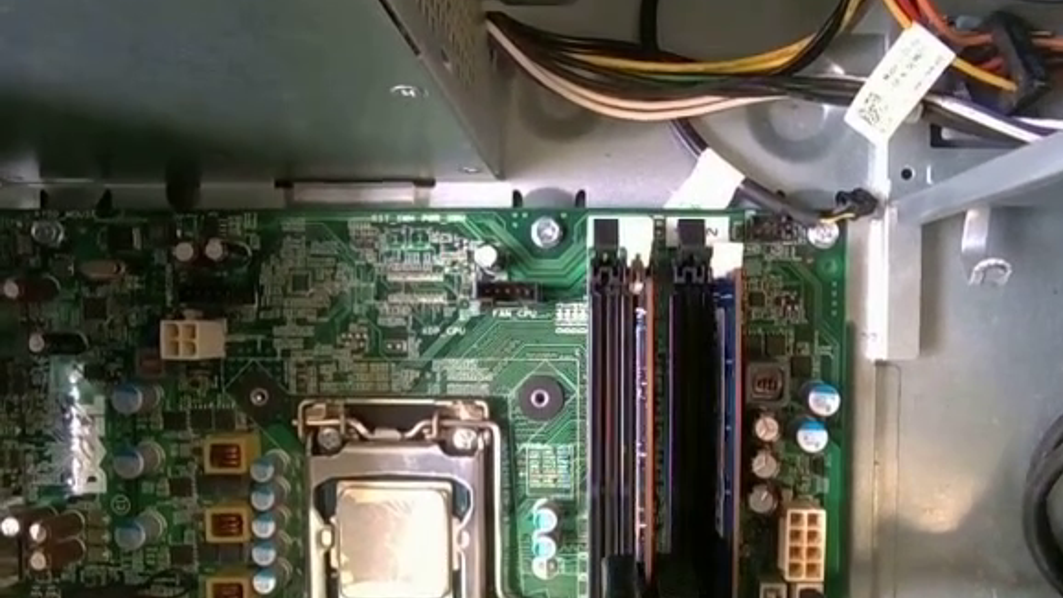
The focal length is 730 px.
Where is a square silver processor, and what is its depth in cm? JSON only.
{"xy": [394, 525], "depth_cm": 19.0}
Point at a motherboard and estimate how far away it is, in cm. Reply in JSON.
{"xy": [313, 444], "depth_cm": 19.2}
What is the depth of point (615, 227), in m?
0.175
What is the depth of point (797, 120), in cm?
19.9
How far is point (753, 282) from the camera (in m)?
0.191
